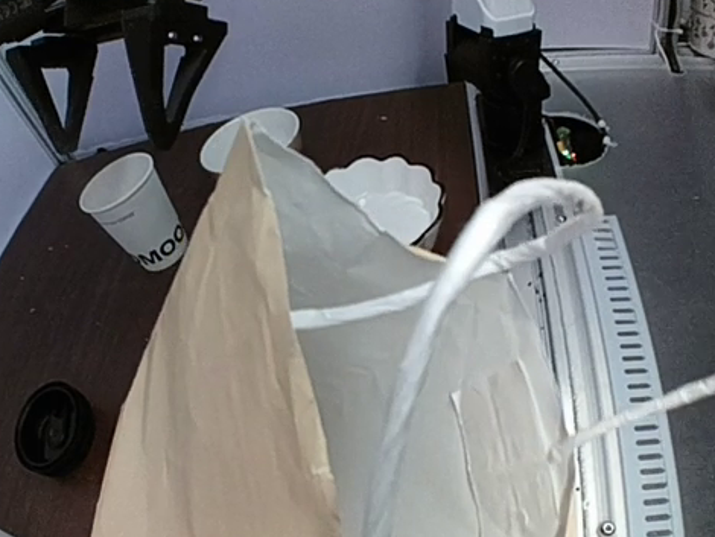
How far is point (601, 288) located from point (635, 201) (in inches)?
4.54

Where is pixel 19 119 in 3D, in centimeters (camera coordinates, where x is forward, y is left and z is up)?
(75.2, 59.9, 27.7)

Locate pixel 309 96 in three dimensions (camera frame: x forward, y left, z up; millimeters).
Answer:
(755, 73, 264)

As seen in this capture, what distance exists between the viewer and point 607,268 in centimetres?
40.2

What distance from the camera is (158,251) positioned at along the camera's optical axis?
1.695ft

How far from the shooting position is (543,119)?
0.547 m

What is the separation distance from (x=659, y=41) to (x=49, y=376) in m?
0.870

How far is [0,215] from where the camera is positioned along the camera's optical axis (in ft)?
2.329

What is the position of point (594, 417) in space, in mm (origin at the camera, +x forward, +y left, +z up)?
(325, -168, -103)

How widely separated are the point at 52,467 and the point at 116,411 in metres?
0.082

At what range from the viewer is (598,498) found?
28.9 cm

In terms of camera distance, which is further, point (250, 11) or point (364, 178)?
point (250, 11)

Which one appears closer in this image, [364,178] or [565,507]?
[565,507]

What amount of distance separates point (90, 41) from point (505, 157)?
0.394 m

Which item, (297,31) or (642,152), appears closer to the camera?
(642,152)

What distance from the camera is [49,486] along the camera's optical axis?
39.0 cm

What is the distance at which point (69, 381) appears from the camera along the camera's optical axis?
46.7 centimetres

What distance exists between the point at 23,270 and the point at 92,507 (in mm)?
410

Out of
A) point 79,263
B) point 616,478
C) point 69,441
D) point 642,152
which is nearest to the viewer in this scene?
point 616,478

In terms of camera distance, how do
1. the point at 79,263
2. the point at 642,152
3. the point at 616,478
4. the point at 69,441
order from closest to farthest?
the point at 616,478 < the point at 69,441 < the point at 642,152 < the point at 79,263

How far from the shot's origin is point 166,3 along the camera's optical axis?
217mm

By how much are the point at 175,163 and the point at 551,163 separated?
0.490m

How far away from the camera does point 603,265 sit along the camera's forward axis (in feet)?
1.327
